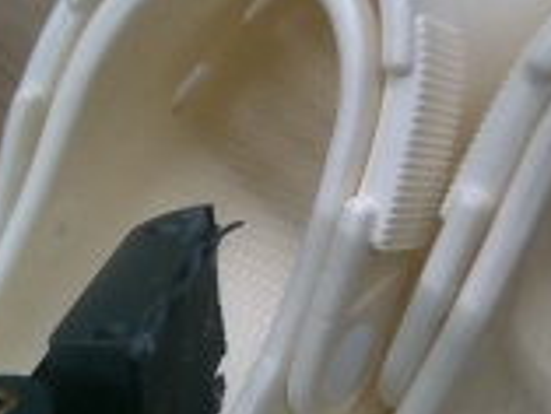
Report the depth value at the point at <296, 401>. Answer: 12.6 cm
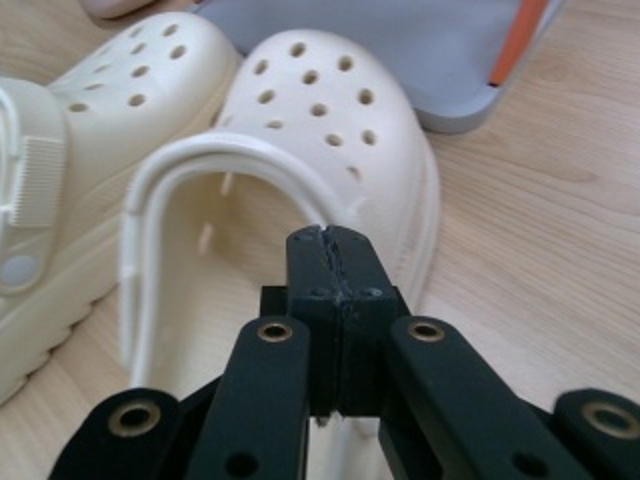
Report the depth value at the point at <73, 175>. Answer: 18.4 cm
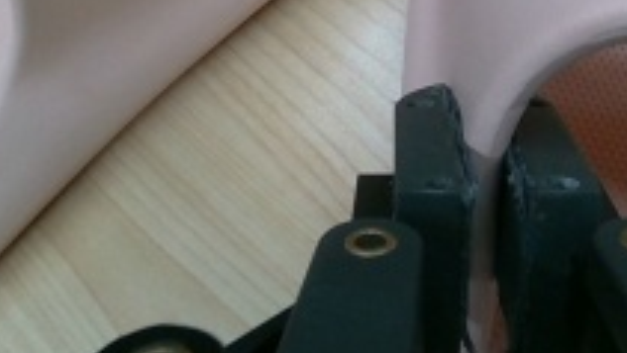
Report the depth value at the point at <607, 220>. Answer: 7.2 cm
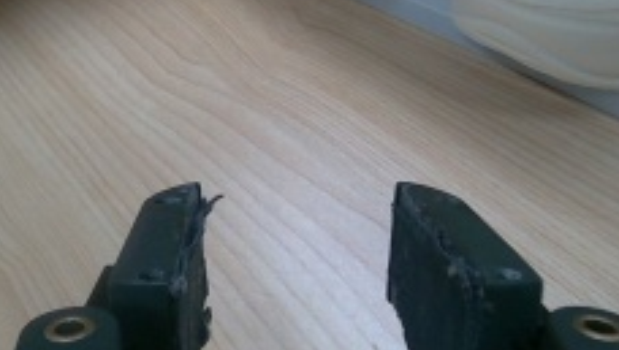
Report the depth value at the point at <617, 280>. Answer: 18.1 cm
